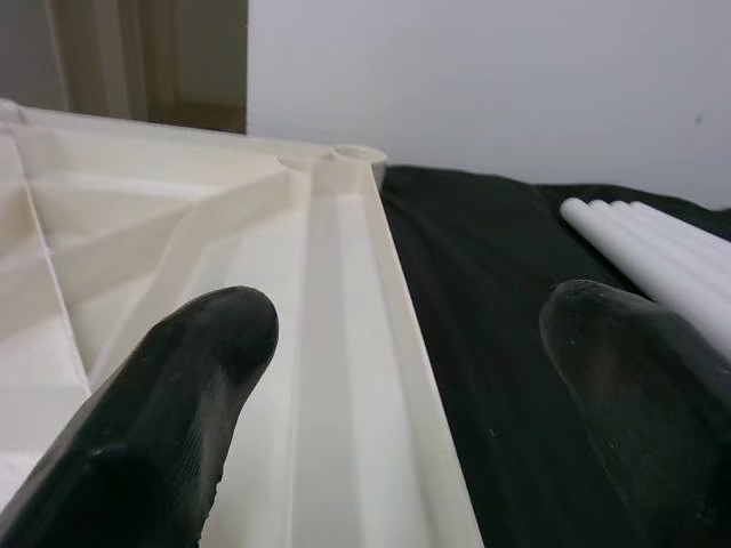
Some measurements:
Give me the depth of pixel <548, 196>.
53.2 centimeters

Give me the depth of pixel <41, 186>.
29.9 centimeters

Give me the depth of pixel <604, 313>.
8.2 centimeters

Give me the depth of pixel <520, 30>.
50.0 centimeters

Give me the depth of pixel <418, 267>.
33.2 centimeters

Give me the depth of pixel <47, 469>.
5.5 centimeters

